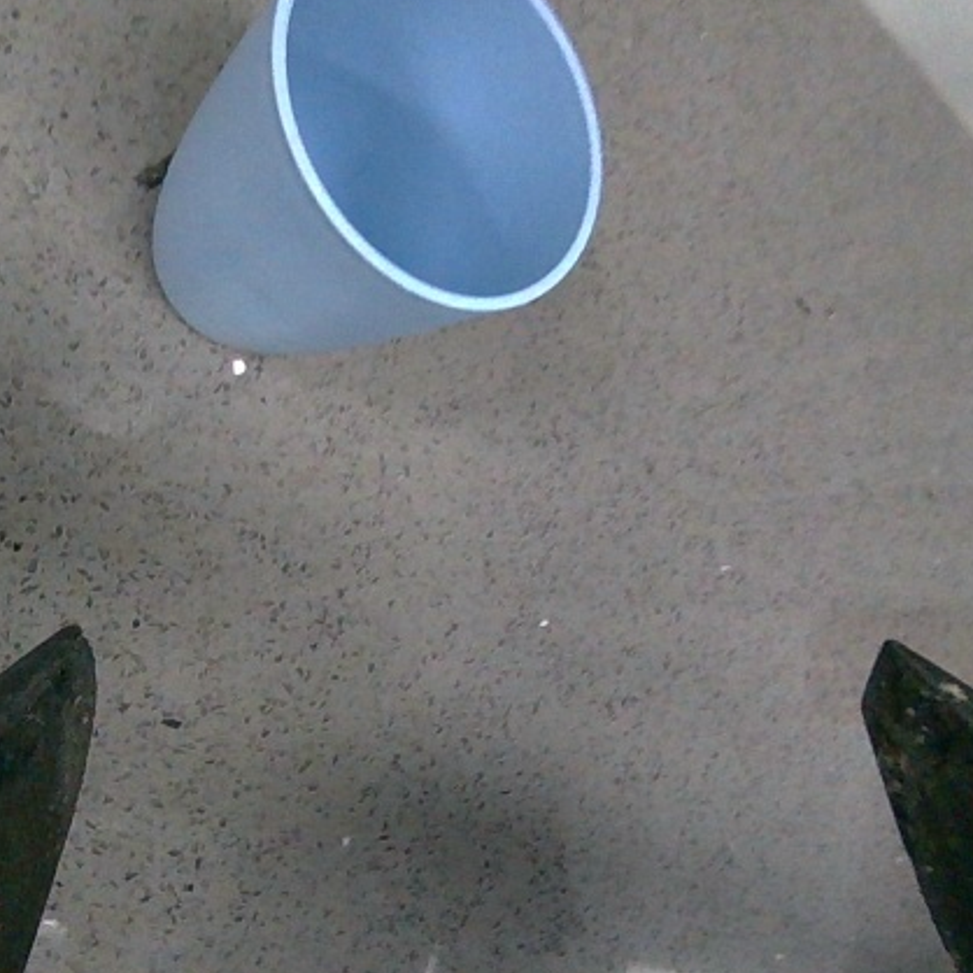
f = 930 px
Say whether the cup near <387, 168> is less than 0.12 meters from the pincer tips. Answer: No
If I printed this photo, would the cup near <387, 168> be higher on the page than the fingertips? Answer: Yes
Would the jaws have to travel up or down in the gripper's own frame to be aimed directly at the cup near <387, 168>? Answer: Up
